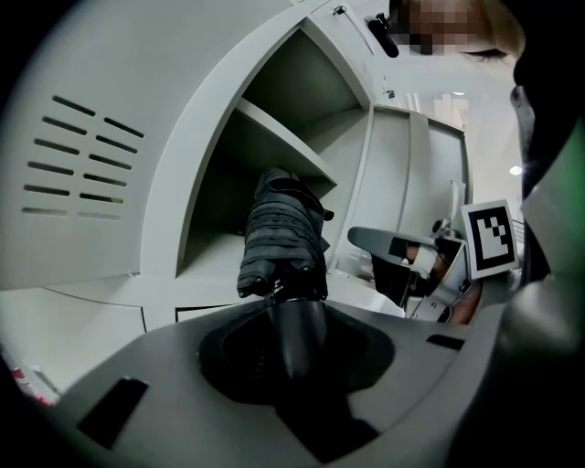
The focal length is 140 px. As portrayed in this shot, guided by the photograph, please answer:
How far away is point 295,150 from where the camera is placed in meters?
0.207

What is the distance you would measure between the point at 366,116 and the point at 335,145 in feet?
0.368

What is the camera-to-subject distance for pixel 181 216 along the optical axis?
0.304 ft

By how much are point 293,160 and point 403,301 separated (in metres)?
0.295

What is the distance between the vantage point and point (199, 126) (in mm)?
77

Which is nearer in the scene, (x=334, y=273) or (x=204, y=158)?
(x=204, y=158)

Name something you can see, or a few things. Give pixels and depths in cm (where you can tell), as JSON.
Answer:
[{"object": "shelf", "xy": [284, 137], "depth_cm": 18.4}, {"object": "handle", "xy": [298, 334]}, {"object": "umbrella", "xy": [284, 233]}]

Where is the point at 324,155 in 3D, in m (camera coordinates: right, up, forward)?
(0.087, 0.213, 0.342)

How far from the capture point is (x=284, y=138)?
185 millimetres

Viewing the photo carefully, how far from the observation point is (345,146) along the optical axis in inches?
11.74

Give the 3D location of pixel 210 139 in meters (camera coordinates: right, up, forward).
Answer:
(-0.066, 0.076, 0.088)

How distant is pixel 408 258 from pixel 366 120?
0.345 metres

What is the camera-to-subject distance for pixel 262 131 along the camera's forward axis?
0.568 ft

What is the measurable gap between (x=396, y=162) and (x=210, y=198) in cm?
53.9

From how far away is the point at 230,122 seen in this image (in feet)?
0.535

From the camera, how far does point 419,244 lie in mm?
111

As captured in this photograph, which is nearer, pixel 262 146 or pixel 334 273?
pixel 262 146
